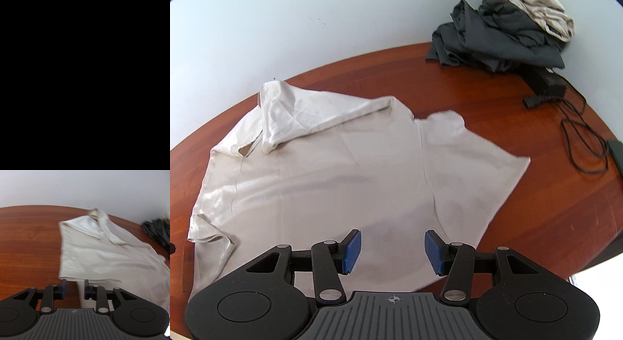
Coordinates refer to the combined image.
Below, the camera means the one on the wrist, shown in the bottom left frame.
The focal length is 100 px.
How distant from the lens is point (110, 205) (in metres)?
0.616

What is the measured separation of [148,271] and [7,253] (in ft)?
1.774

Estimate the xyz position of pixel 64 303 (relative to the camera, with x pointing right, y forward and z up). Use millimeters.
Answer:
(-47, 202, -111)

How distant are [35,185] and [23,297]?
23.06 inches

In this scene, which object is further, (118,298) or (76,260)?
(76,260)

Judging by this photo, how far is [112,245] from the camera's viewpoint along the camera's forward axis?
0.381 meters

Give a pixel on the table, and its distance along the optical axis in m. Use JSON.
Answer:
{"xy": [16, 248], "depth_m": 0.266}

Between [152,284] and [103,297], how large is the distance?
0.355 m

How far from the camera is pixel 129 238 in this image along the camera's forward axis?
0.485m

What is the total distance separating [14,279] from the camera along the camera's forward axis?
20.2 centimetres

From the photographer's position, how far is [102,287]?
4.08 inches

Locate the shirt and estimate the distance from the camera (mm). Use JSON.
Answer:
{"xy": [110, 259], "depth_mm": 338}

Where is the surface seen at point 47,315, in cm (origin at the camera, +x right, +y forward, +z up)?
(-2.3, 5.0, -3.9)

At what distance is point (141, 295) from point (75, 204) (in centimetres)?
60.0

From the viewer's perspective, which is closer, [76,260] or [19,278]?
[19,278]

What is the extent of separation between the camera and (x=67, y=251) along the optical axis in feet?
0.947

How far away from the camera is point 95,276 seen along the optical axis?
26.6cm

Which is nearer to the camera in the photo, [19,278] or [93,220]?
[19,278]

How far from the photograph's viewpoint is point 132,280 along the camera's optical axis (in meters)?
0.300
